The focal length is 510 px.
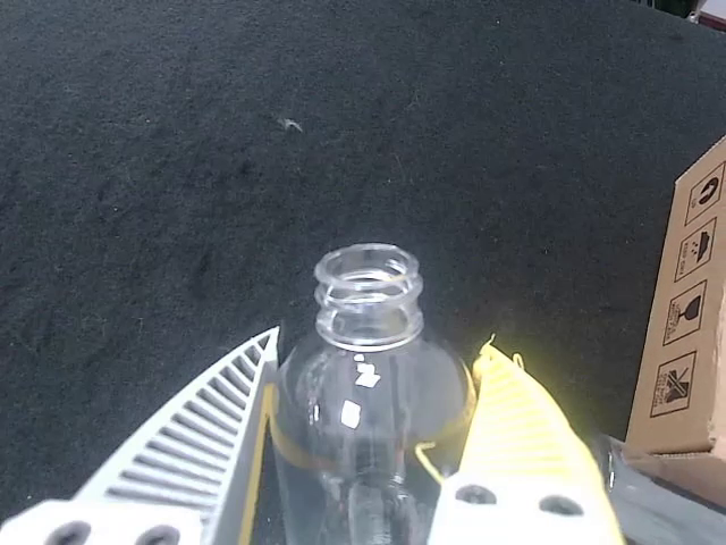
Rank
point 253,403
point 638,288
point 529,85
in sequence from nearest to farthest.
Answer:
point 253,403, point 638,288, point 529,85

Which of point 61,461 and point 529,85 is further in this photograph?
point 529,85

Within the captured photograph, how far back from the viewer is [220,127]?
0.905ft

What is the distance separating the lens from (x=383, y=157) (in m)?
0.27

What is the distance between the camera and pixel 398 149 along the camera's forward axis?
27.8 centimetres

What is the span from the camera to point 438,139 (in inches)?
11.18

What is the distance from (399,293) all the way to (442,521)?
48 millimetres

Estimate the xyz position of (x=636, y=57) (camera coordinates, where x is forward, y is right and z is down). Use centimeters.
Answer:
(33.3, 18.5, -13.5)

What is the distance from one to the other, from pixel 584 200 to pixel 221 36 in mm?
228

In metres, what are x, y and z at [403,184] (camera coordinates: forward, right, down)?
(0.266, 0.028, -0.042)

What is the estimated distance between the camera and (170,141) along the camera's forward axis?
0.27 meters

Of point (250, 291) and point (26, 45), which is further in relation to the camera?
point (26, 45)

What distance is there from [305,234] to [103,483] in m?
0.17

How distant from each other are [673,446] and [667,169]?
0.570 ft

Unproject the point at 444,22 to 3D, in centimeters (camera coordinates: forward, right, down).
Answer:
(33.5, 6.1, -15.8)

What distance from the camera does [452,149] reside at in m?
0.28

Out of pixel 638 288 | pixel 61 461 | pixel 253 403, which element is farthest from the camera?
pixel 638 288

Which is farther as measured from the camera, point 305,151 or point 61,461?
point 305,151

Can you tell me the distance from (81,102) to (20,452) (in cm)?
17.9

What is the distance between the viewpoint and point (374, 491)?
10.5cm

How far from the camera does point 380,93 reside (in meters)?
0.30

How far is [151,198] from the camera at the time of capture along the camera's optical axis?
0.25 metres

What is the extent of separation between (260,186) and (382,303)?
6.51 inches
